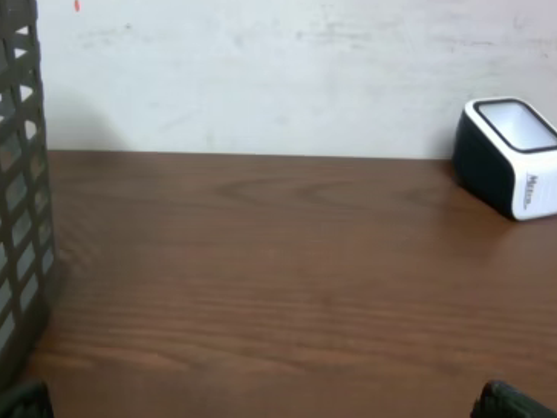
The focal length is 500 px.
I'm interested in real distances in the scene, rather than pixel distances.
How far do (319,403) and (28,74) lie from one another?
25.5 centimetres

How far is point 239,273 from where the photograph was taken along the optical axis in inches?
16.19

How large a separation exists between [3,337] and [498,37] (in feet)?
1.89

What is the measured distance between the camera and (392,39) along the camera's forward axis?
1.908ft

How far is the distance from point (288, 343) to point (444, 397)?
0.10m

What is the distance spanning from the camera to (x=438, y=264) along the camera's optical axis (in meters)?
0.44

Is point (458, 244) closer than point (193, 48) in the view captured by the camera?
Yes

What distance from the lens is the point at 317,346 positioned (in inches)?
13.40

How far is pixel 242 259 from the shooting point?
43.0 cm

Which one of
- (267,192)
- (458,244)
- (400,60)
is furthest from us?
(400,60)

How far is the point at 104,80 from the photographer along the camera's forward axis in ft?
1.99

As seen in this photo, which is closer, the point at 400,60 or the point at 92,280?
the point at 92,280

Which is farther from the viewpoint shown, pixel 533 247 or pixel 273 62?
pixel 273 62

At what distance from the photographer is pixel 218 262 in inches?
16.68

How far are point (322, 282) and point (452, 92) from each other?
0.33m

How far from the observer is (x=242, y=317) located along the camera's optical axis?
14.28 inches

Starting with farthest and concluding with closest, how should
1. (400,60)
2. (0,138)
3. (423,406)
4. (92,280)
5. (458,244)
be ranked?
(400,60) → (458,244) → (92,280) → (423,406) → (0,138)

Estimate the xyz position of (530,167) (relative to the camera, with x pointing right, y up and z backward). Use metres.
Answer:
(0.241, 0.039, -0.487)

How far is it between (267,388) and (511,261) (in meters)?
0.26

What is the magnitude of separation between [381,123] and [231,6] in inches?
8.88

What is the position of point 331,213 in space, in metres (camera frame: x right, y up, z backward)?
(0.053, -0.005, -0.509)

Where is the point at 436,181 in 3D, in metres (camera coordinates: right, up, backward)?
(0.183, 0.031, -0.586)

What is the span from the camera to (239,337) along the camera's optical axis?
0.34 m
